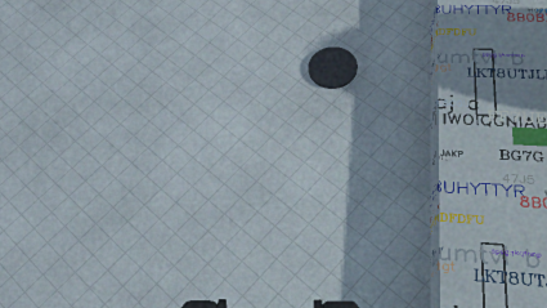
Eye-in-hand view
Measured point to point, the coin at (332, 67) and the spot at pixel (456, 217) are 103 mm apart.
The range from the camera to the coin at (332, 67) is 295 mm.
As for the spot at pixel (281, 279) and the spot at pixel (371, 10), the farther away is the spot at pixel (371, 10).
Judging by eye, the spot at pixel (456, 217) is 236 mm from the camera.
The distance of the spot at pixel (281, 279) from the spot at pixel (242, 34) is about 140 mm.
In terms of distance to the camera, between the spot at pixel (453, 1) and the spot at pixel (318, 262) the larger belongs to the spot at pixel (453, 1).
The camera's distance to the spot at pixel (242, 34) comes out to 314 mm.
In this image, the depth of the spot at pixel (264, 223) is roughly 261 mm.
